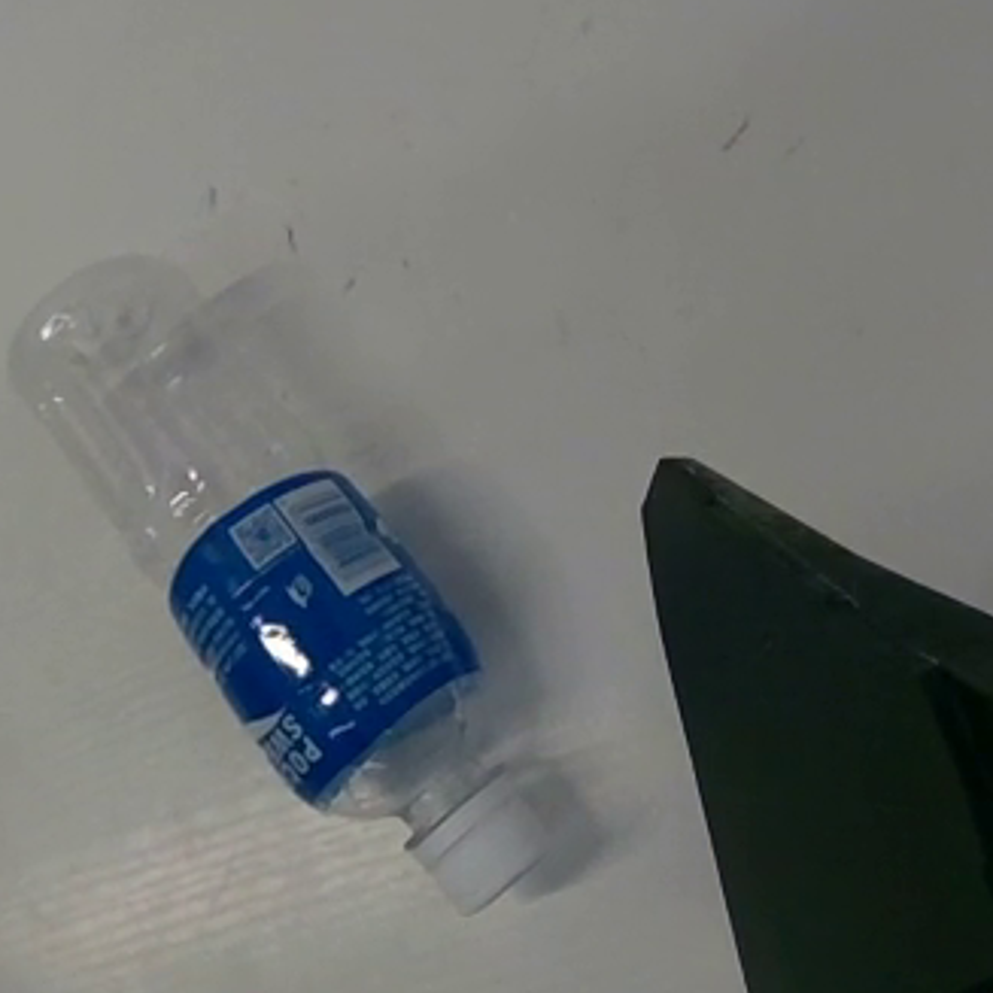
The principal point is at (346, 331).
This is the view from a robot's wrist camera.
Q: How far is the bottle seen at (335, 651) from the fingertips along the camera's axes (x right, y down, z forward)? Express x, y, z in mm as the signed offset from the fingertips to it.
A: [3, 61, 148]
